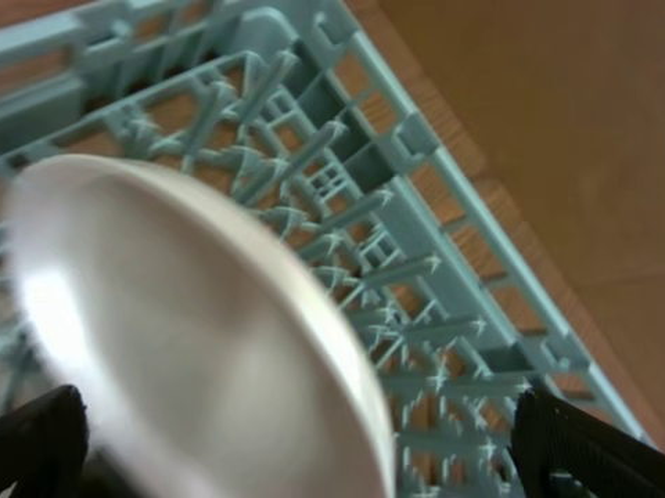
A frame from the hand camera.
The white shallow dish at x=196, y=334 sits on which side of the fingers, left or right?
Going by the photo, left.

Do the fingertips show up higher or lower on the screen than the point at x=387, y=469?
In the shot, the fingertips appear higher than the point at x=387, y=469.

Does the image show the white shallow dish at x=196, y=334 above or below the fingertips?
The white shallow dish at x=196, y=334 appears above the fingertips in the image.

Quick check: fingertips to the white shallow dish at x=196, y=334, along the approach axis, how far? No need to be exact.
7 cm forward.

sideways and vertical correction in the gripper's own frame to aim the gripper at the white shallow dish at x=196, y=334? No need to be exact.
You'd move 4 cm left and 3 cm down.

